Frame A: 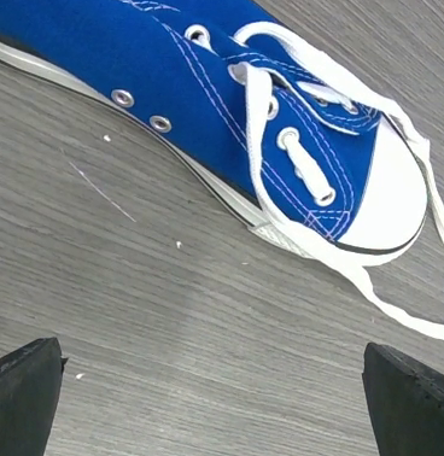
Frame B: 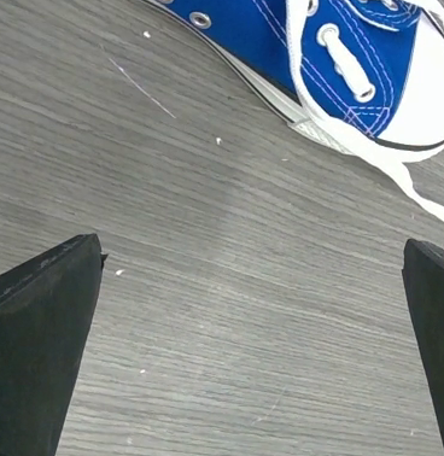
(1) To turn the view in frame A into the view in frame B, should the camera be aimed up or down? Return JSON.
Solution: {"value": "down"}
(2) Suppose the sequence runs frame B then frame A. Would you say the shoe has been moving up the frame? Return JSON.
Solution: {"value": "no"}
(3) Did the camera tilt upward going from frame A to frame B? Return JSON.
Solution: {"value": "no"}
